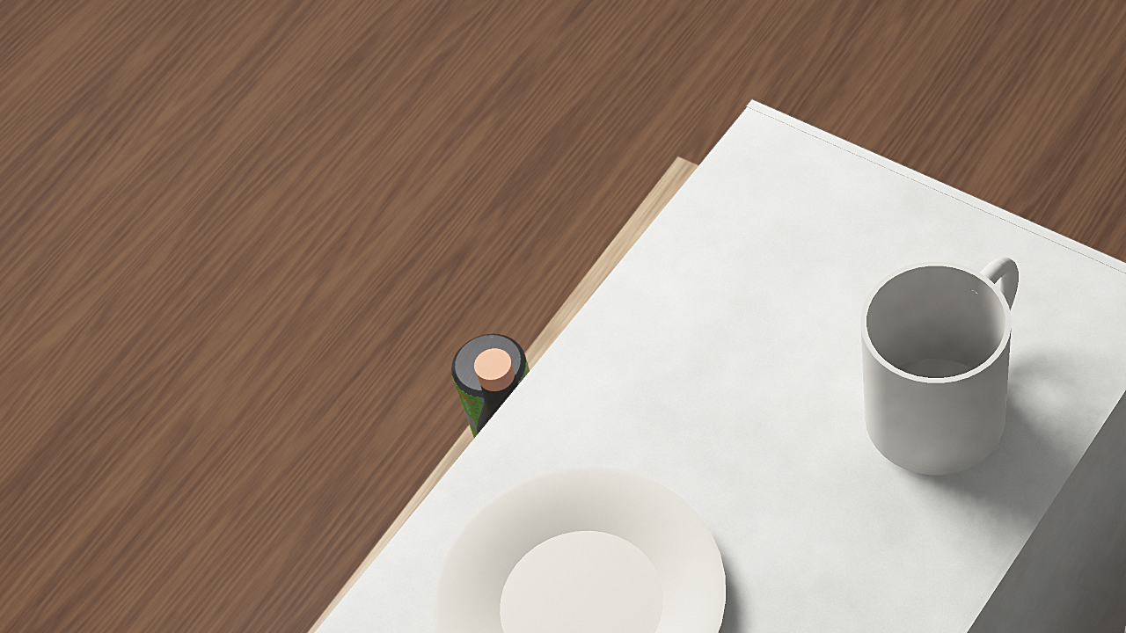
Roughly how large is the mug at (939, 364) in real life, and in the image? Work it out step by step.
Actual size ≈ 11.9 cm
Endpoints: (939, 261), (939, 474)
Size in pixels = 474 - 261 = 213 px
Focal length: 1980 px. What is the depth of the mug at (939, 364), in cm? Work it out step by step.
Depth = focal length × actual size / size in pixels = 1980 × 11.9 / 213 = 110.6 cm
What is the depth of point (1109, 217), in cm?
270.2
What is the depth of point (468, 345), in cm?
173.8
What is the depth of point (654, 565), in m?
1.086
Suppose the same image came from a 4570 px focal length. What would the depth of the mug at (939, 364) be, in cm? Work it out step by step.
Depth = focal length × actual size / size in pixels = 4570 × 11.9 / 213 = 255.3 cm
